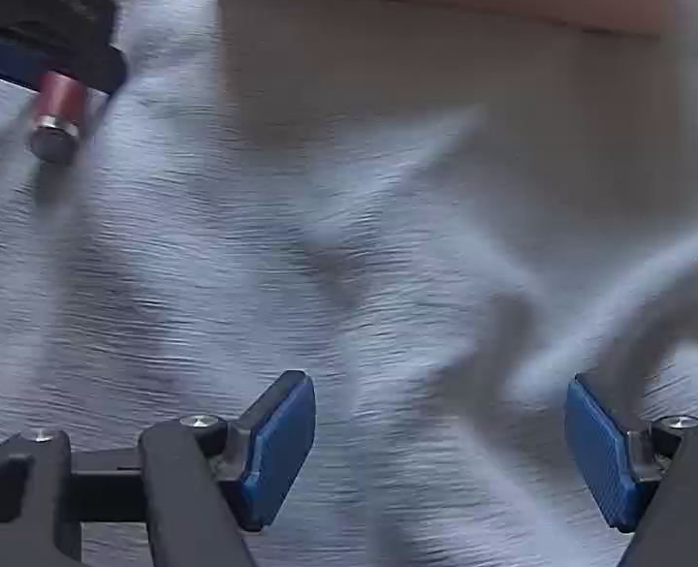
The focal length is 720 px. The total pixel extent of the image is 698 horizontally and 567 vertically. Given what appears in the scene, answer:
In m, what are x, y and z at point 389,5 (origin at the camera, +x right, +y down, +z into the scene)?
(0.015, -0.117, 0.289)

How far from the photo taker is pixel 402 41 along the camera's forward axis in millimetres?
279

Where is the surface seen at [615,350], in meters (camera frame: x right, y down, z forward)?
(0.080, 0.021, 0.208)

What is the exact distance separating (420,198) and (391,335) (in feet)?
0.174

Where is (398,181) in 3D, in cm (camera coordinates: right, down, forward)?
(1.7, -3.5, 24.6)

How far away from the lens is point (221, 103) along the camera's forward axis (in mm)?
268

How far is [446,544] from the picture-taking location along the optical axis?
0.187 metres

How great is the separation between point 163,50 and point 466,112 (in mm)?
128

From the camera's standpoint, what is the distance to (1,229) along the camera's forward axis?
0.251 metres

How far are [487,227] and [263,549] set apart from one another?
0.126 metres

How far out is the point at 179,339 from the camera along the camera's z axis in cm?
22.7

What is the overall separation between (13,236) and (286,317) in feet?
0.367

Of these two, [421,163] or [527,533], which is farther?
[421,163]

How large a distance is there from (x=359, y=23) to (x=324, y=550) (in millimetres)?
202

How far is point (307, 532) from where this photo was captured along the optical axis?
0.657 feet

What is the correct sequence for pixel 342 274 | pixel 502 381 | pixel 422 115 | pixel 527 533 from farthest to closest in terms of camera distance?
pixel 422 115 > pixel 342 274 > pixel 502 381 > pixel 527 533

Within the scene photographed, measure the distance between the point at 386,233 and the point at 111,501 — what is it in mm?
157

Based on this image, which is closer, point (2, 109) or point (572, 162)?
point (572, 162)

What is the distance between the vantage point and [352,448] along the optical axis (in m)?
0.203

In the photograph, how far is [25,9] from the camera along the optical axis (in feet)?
0.580

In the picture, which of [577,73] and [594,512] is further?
[577,73]

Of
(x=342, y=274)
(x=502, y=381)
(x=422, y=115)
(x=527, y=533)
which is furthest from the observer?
(x=422, y=115)

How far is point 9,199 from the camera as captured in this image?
256 millimetres
